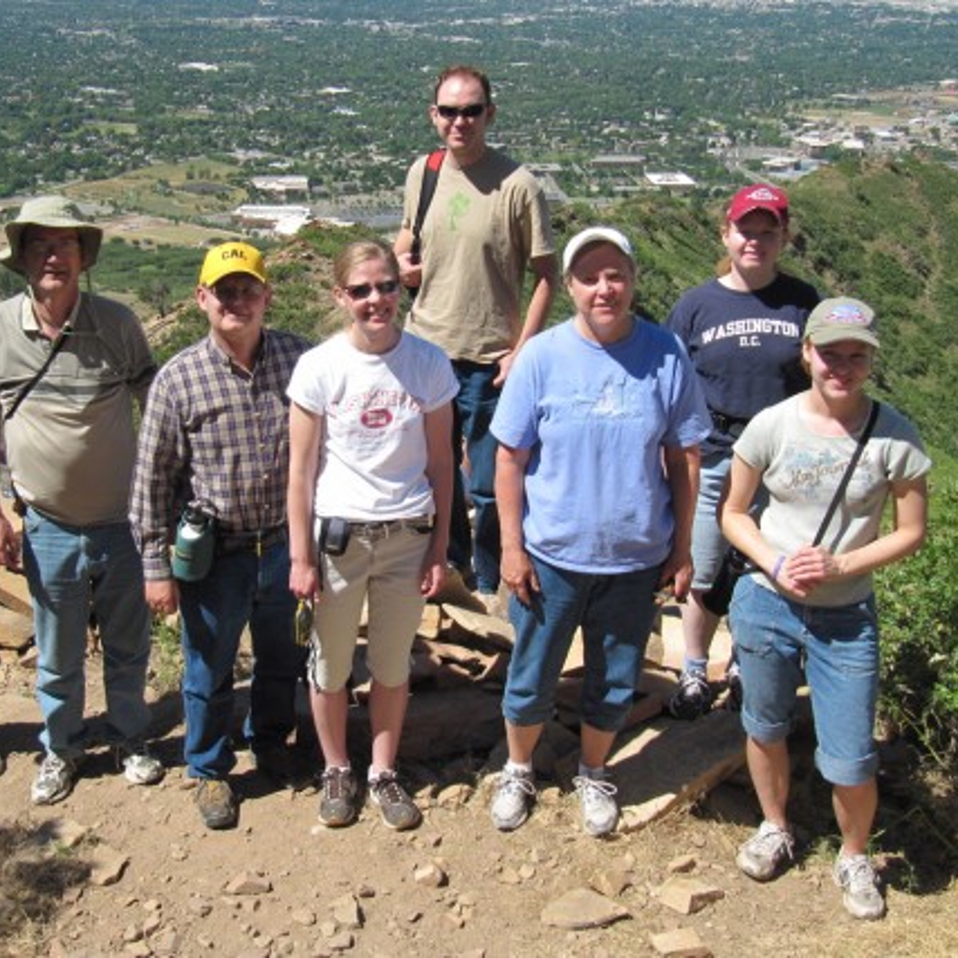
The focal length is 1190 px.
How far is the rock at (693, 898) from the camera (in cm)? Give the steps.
Edges: (656, 890), (722, 898)
True span ≈ 20.2 cm
Span in the image = √((722 − 656)² + (898 − 890)²) = 66 px
Distance from the camera = focal length × true span ÷ span in the image = 1190 × 20.2 ÷ 66 = 364.2 cm
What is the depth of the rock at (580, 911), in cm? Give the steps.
Edges: (541, 913), (629, 913)
True span ≈ 26.3 cm
Span in the image = 629 − 541 = 88 px
Distance from the camera = focal length × true span ÷ span in the image = 1190 × 26.3 ÷ 88 = 355.6 cm
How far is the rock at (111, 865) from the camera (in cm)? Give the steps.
Edges: (105, 845), (105, 886)
True span ≈ 13.3 cm
Span in the image = 886 − 845 = 41 px
Distance from the camera = focal length × true span ÷ span in the image = 1190 × 13.3 ÷ 41 = 386.0 cm
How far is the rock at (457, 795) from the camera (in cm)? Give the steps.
Edges: (435, 802), (472, 789)
True span ≈ 13.6 cm
Span in the image = √((472 − 435)² + (802 − 789)²) = 39 px
Distance from the camera = focal length × true span ÷ span in the image = 1190 × 13.6 ÷ 39 = 415.0 cm
